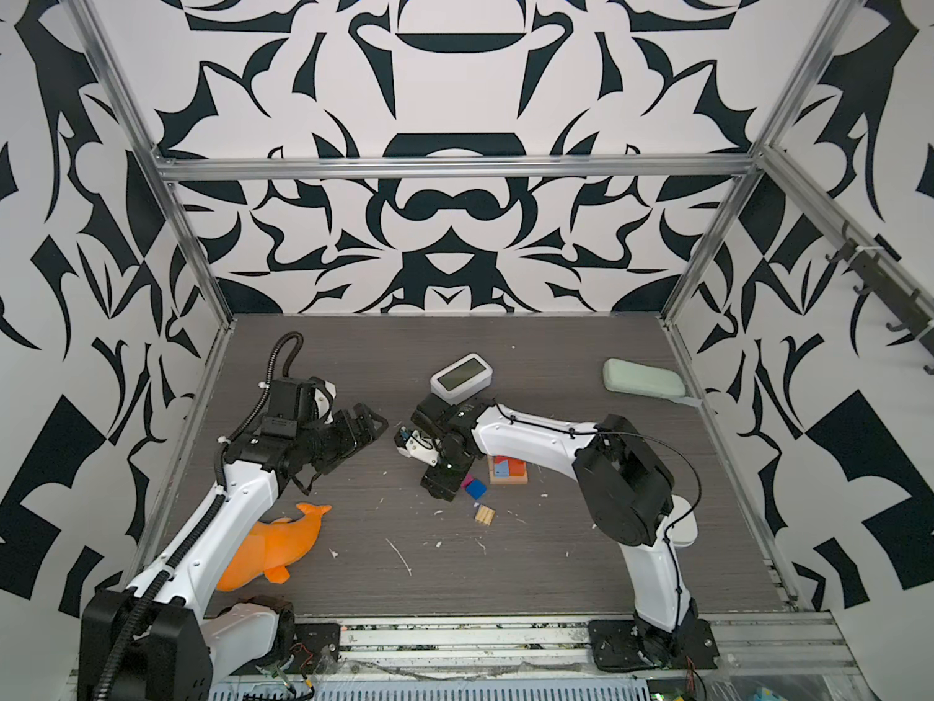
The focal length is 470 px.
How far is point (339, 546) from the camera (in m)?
0.864
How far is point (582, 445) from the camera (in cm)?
55.3
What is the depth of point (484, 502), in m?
0.915
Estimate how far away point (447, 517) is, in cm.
89.3
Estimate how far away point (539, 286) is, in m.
1.219
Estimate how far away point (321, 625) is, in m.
0.776
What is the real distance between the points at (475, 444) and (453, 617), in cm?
32.4
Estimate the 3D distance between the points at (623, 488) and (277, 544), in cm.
57.4
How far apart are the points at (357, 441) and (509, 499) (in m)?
0.363
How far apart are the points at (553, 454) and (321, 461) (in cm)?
34.3
